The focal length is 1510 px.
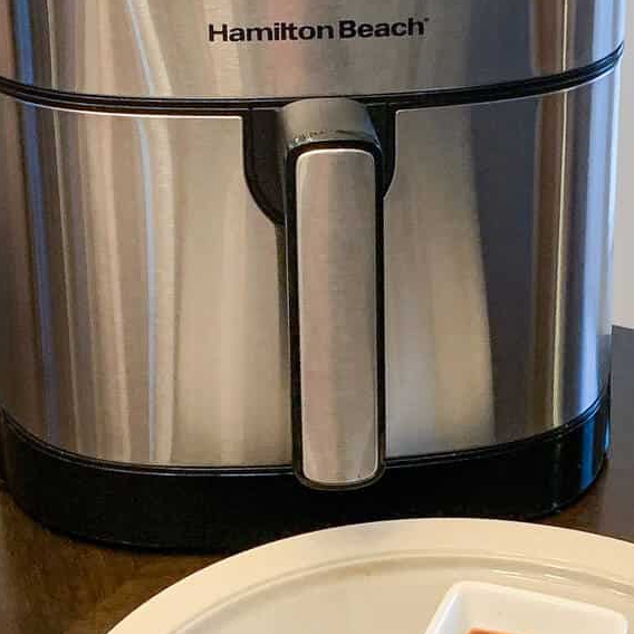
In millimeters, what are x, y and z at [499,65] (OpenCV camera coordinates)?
(82, -113, 672)

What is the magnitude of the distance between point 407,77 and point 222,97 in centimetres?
8

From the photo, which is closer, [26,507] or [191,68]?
[191,68]

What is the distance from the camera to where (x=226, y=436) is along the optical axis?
71cm

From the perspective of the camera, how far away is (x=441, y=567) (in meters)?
0.70

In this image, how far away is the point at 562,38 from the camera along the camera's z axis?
2.24 feet

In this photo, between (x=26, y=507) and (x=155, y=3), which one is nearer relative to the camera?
(x=155, y=3)

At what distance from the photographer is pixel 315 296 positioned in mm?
643

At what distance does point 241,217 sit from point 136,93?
0.07 metres

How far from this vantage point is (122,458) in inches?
28.7

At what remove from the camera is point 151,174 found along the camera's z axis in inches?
26.4

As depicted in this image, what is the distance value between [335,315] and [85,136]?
5.4 inches

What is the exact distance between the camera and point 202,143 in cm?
66

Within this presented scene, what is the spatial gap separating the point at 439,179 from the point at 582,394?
0.15 meters

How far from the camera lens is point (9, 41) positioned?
68 cm

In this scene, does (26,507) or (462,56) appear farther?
(26,507)

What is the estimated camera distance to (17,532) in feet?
2.53

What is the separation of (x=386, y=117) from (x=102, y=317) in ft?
0.53

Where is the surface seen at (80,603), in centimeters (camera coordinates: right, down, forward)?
(-11, 13, 71)

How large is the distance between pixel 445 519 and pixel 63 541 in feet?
0.63

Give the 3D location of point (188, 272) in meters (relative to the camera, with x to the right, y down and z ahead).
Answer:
(-0.06, -0.02, 0.69)
